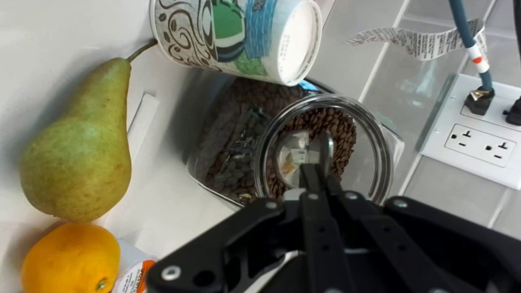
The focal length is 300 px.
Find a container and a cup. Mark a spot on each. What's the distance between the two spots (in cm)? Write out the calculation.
Container: pixel (266, 118), depth ≈ 25.7 cm
Cup: pixel (250, 39), depth ≈ 20.2 cm
Offset across the image ≈ 4.9 cm
Depth offset = 25.7 − 20.2 = 5.5 cm
Straight-line distance = √(offset across the image² + depth offset²) = √(4.9² + 5.5²) = 7.4 cm
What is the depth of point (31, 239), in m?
0.224
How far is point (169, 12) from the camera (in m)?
0.228
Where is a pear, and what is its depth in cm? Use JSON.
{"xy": [75, 164], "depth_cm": 17.7}
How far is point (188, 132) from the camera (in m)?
0.320
